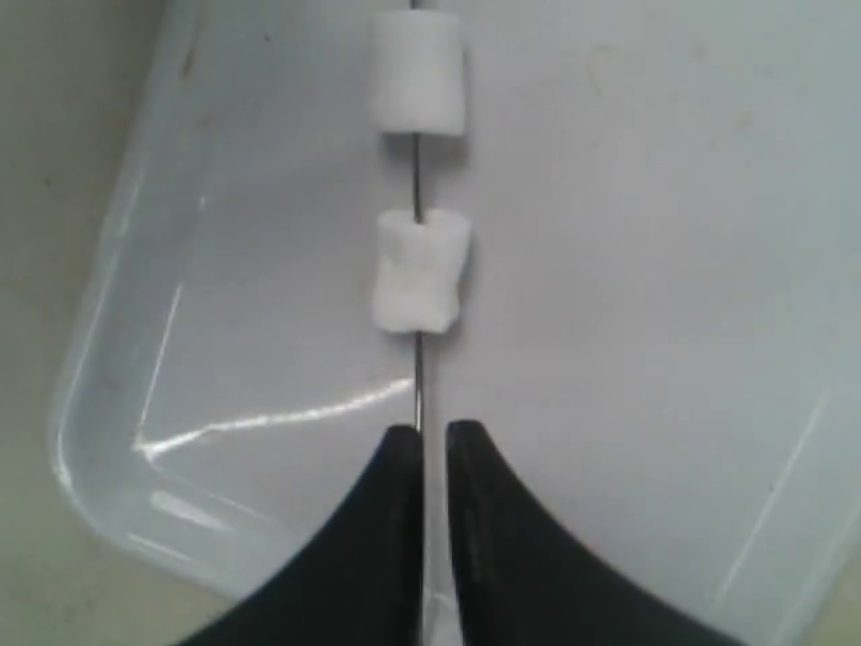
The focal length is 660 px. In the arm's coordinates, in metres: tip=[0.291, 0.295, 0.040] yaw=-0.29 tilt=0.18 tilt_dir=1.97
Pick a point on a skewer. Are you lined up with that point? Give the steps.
Skewer: at (419, 384)
Where the gripper would land: (454, 385)
Error right in the image ≈ -0.009 m
Error up in the image ≈ 0.001 m
Image right, in the arm's axes = (cos(yaw), sin(yaw)) = (cos(-0.29), sin(-0.29)) = (0.958, -0.286)
Image up, in the arm's axes = (-sin(yaw), cos(yaw)) = (0.286, 0.958)
Move = error right * image right + error up * image up = -0.009 * (0.958, -0.286) + 0.001 * (0.286, 0.958) = (-0.008, 0.004) m
Target = tip + move = (0.291, 0.295) + (-0.008, 0.004) = (0.283, 0.299) m
Distance to move = sqrt((-0.008)^2 + 0.004^2) = 0.009 m
Lined up (within 0.02 m)? 0.009 < 0.02, so yes
